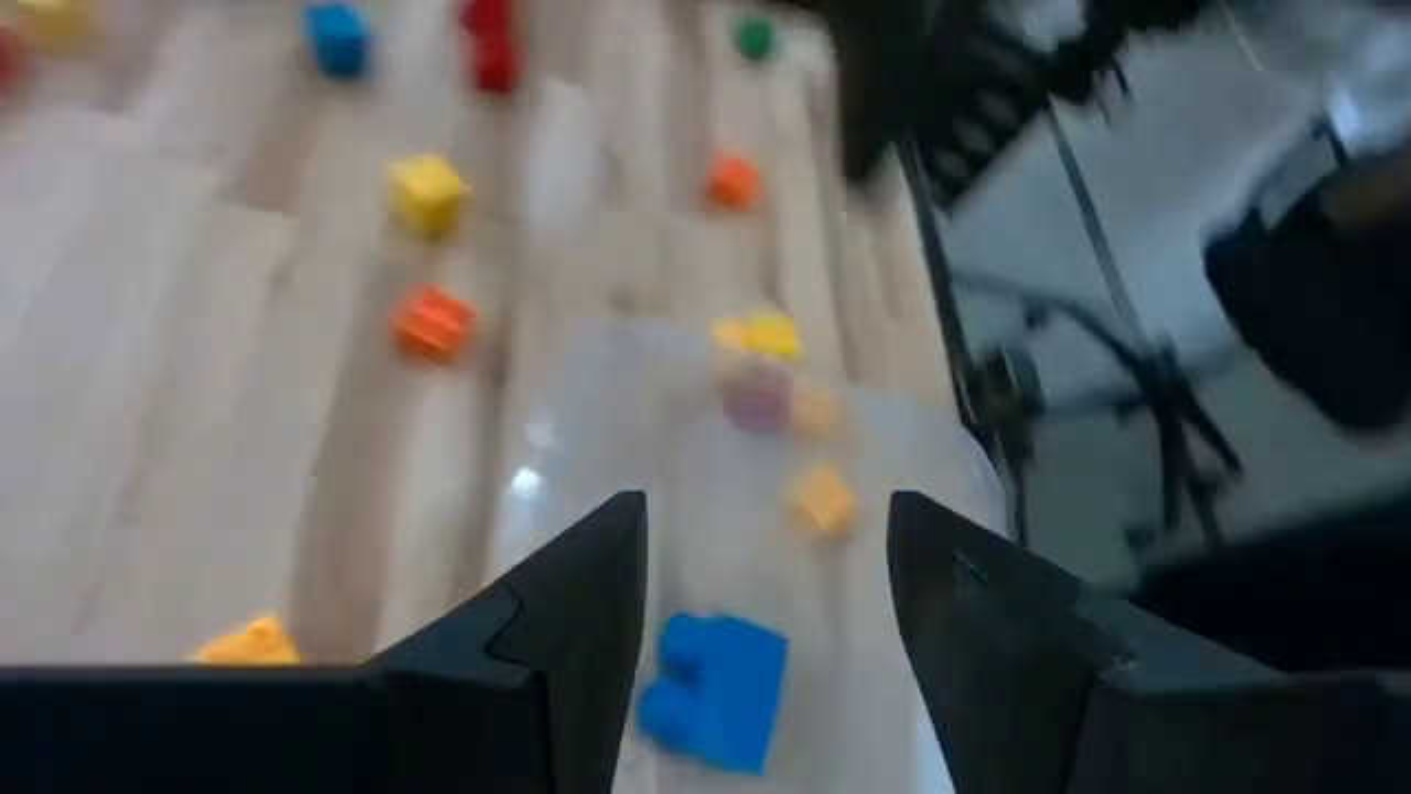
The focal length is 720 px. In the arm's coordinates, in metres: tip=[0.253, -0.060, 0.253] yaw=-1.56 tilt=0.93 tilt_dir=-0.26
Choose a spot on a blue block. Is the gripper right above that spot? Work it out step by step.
Blue block: pixel (708, 706)
Spot straight below the gripper: (537, 724)
Offset right in the image ≈ 0.073 m
Offset up in the image ≈ 0.007 m
Image right, in the arm's axes = (cos(yaw), sin(yaw)) = (cos(-1.56), sin(-1.56)) = (0.011, -1.000)
Image up, in the arm's axes = (-sin(yaw), cos(yaw)) = (1.000, 0.011)
Move = offset right × image right + offset up × image up = 0.073 × (0.011, -1.000) + 0.007 × (1.000, 0.011) = (0.008, -0.073) m
Goal = tip + move = (0.253, -0.060) + (0.008, -0.073) = (0.261, -0.133) m
Distance to move = √(0.008² + (-0.073)²) = 0.073 m
Lined up (within 0.02 m)? 0.073 ≥ 0.02, so no
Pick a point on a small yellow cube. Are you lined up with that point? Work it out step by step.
Small yellow cube: pixel (821, 495)
Spot straight below the gripper: (537, 724)
Offset right in the image ≈ 0.145 m
Offset up in the image ≈ 0.127 m
Image right, in the arm's axes = (cos(yaw), sin(yaw)) = (cos(-1.56), sin(-1.56)) = (0.011, -1.000)
Image up, in the arm's axes = (-sin(yaw), cos(yaw)) = (1.000, 0.011)
Move = offset right × image right + offset up × image up = 0.145 × (0.011, -1.000) + 0.127 × (1.000, 0.011) = (0.129, -0.144) m
Goal = tip + move = (0.253, -0.060) + (0.129, -0.144) = (0.382, -0.204) m
Distance to move = √(0.129² + (-0.144)²) = 0.193 m
Lined up (within 0.02 m)? 0.193 ≥ 0.02, so no
